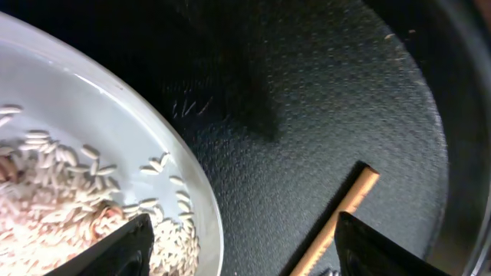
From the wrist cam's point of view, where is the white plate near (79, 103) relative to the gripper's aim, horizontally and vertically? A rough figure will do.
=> 59 mm to the left and 45 mm up, roughly.
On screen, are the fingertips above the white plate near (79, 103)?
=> No.
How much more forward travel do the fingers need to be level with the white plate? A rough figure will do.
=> About 14 mm along the axis.
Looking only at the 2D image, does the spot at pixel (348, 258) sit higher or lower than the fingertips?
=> In the 2D image, the spot at pixel (348, 258) appears lower than the fingertips.
